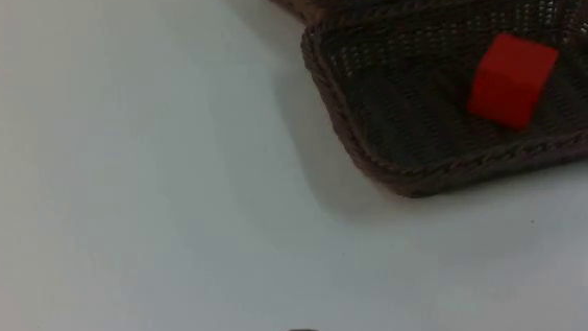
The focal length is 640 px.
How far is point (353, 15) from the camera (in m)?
0.55
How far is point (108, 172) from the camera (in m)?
0.53
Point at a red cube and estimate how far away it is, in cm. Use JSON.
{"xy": [512, 79], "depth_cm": 49.4}
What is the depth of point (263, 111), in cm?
57.3
